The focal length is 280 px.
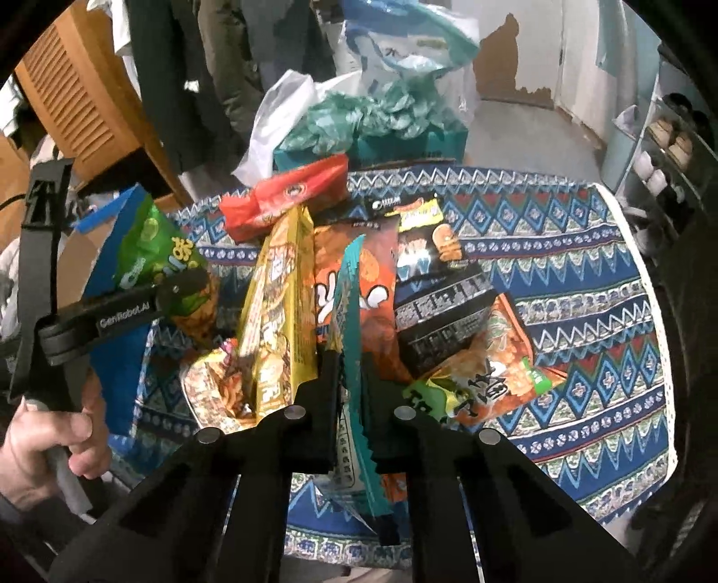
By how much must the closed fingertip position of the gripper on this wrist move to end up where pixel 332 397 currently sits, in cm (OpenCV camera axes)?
(-0.6, 0.0, -3.9)

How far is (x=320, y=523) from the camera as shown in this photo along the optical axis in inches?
5.83

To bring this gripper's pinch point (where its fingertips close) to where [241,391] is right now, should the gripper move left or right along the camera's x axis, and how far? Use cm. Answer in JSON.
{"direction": "left", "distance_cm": 7.2}

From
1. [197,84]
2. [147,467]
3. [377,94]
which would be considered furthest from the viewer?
[197,84]

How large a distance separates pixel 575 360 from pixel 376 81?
22.42 inches

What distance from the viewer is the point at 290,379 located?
159 millimetres

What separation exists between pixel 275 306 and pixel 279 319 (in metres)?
0.01

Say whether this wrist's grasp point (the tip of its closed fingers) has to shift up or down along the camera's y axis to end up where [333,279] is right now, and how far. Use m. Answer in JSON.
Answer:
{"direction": "up", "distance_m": 0.045}

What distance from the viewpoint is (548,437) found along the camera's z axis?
15.8 cm

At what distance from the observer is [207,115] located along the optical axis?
449 millimetres

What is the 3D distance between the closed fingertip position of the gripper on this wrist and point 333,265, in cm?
10.8

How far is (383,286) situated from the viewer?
8.15 inches

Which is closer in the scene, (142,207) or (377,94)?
(142,207)

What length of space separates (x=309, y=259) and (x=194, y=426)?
191 mm

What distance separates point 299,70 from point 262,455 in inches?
24.09

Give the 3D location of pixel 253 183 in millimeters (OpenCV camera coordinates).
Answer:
(-176, -200, 470)

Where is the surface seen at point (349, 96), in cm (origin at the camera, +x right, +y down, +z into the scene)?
(0.4, -31.7, 37.3)

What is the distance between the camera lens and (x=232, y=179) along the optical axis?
740 millimetres

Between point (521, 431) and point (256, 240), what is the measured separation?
337 mm

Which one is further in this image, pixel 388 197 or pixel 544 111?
pixel 544 111

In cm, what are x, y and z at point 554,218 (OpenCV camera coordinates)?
(24.6, -8.5, 25.3)

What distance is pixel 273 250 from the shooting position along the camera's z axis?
236 mm

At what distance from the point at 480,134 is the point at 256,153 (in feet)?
3.34

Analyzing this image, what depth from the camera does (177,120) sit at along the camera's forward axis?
0.43 m

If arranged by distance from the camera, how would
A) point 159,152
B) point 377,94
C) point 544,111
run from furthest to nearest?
1. point 544,111
2. point 159,152
3. point 377,94

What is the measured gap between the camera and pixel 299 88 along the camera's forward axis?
0.41m

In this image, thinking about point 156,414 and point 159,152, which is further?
point 159,152
